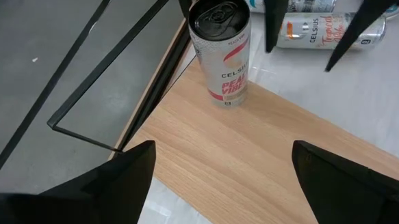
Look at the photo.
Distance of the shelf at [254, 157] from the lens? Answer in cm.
29.5 centimetres
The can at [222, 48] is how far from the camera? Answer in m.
0.190 metres
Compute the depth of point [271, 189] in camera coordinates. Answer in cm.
27.6 centimetres
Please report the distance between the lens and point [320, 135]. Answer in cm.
29.2 centimetres
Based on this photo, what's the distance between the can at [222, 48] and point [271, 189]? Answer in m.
0.189 metres
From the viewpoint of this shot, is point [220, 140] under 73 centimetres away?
yes
